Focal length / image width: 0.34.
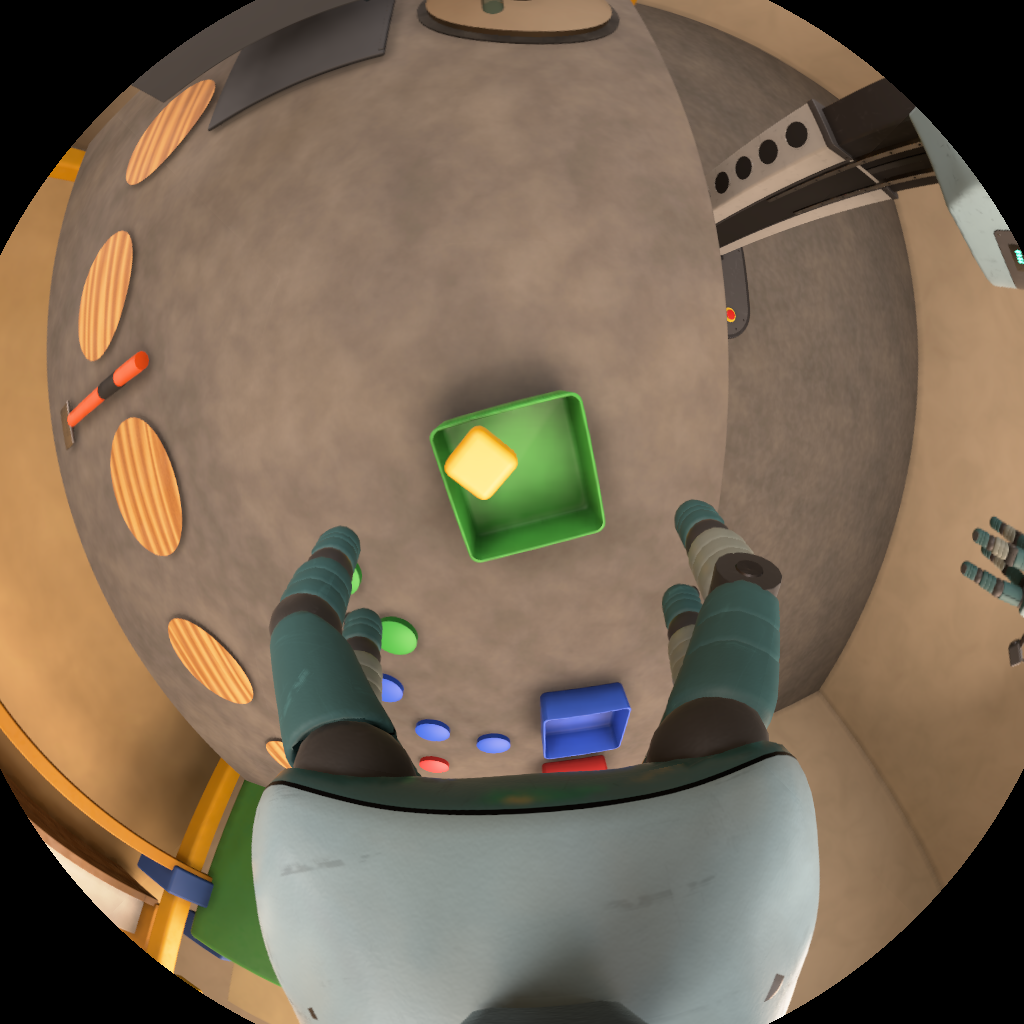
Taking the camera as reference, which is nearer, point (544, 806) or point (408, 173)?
point (544, 806)

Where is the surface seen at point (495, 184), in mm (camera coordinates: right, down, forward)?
(-16, -323, 231)

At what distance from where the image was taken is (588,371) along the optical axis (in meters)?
0.31

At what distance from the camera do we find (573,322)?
0.29 m

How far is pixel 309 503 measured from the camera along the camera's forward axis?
0.35 meters

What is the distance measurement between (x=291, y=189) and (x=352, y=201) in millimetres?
94

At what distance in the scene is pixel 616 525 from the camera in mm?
373

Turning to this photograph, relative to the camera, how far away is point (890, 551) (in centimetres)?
149.0

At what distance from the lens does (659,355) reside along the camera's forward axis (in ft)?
1.00

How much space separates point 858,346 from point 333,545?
2.29 metres

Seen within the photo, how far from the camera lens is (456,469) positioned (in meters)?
0.26

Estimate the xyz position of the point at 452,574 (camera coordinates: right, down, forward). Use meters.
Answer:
(-0.068, 0.072, 0.387)

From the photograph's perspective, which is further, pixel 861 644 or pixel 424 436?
pixel 861 644

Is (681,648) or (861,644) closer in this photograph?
(681,648)

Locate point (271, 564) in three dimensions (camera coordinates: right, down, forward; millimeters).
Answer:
(-317, 69, 375)

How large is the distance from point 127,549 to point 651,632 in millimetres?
937

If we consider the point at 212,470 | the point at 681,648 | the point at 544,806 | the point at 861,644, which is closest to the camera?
the point at 544,806

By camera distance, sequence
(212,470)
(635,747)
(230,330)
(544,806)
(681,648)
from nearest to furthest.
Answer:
1. (544,806)
2. (681,648)
3. (230,330)
4. (212,470)
5. (635,747)

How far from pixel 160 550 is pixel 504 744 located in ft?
2.22

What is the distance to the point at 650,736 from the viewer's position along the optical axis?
555 millimetres

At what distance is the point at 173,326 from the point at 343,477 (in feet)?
1.13

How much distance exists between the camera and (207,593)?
1.286 ft

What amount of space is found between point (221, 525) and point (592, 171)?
2.019 ft
